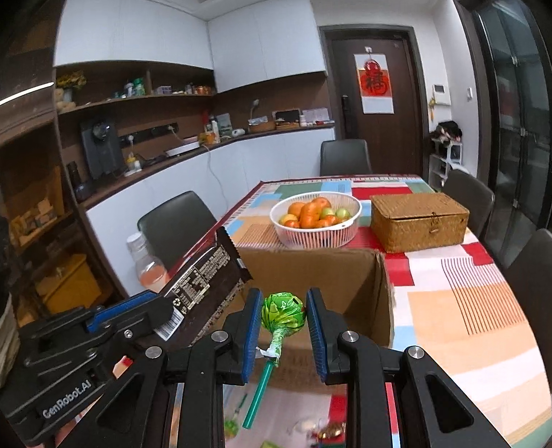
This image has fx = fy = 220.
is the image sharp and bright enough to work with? yes, bright and mostly sharp
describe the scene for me Robot grippers are working over a dining table with a patchwork tablecloth, an open cardboard box, a basket of fruit and a brown woven box, with chairs, cabinets and a dark door behind.
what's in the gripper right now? a green lollipop
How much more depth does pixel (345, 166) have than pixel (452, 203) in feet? 3.6 feet
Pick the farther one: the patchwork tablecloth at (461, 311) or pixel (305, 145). pixel (305, 145)
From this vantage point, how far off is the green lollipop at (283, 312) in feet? 0.3 feet
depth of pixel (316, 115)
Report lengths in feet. 6.4 feet
